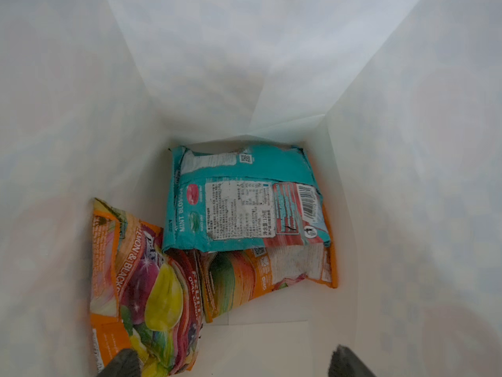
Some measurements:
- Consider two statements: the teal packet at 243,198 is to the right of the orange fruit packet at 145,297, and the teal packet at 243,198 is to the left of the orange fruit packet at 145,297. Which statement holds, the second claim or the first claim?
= the first claim
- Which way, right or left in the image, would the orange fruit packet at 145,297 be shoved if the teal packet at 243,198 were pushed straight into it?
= left
